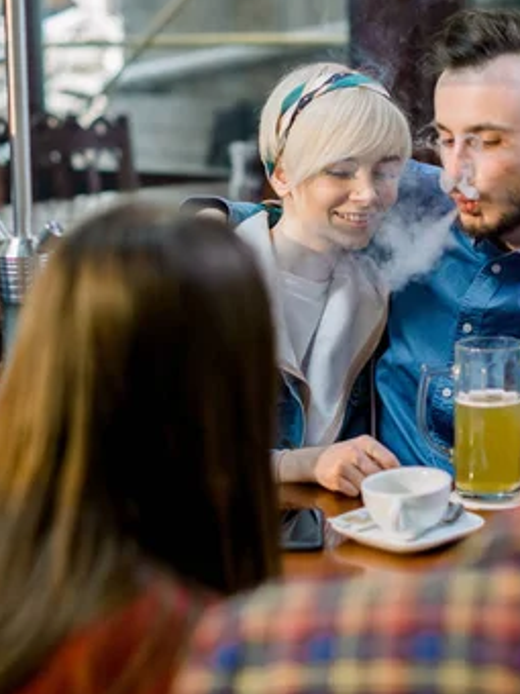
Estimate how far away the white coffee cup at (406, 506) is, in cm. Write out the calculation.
Endpoints: (360, 493), (451, 493)
Real size ≈ 10.6 cm
Size in the image = 451 - 360 = 91 px
Focal length ≈ 1510 px
Depth = focal length × real size / size in the image = 1510 × 10.6 / 91 = 175.9 cm
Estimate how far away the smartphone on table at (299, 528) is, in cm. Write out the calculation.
Endpoints: (281, 530), (324, 530)
Real size ≈ 5.2 cm
Size in the image = 324 - 281 = 43 px
Depth = focal length × real size / size in the image = 1510 × 5.2 / 43 = 182.6 cm
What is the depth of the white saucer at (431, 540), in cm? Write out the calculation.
Endpoints: (327, 521), (481, 528)
Real size ≈ 18.0 cm
Size in the image = √((481 - 327)² + (528 - 521)²) = 154 px
Depth = focal length × real size / size in the image = 1510 × 18.0 / 154 = 176.5 cm
